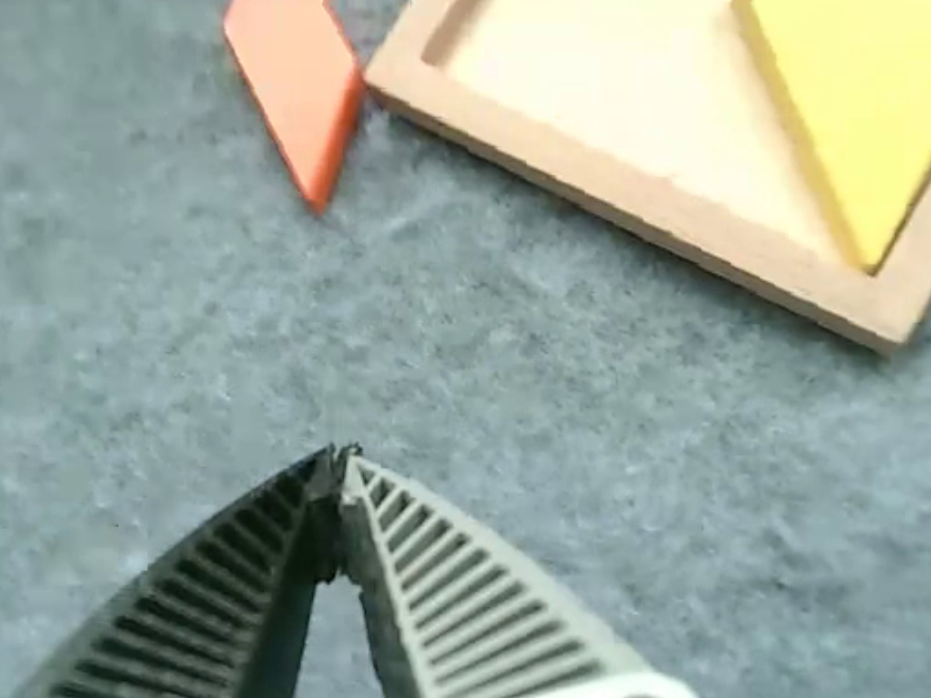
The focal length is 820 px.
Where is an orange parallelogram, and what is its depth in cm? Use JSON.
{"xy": [296, 55], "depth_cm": 18.9}
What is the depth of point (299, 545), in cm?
11.0
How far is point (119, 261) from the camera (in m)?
0.203
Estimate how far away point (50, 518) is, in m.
0.193
